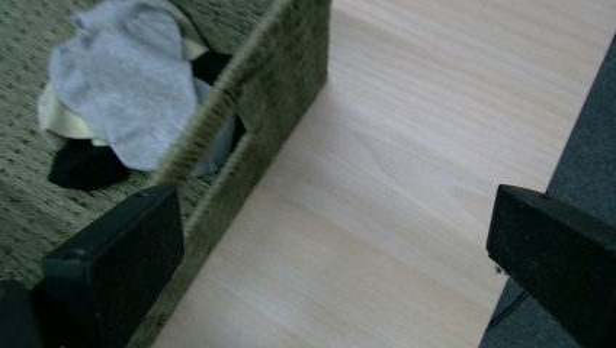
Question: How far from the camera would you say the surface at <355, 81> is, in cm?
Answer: roughly 26.0 centimetres

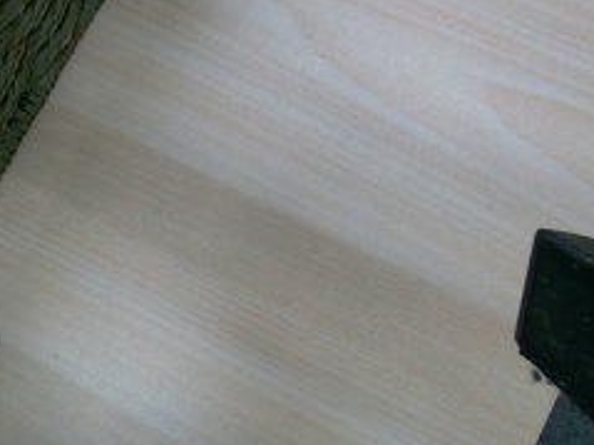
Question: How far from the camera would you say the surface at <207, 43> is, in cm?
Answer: roughly 18.2 centimetres

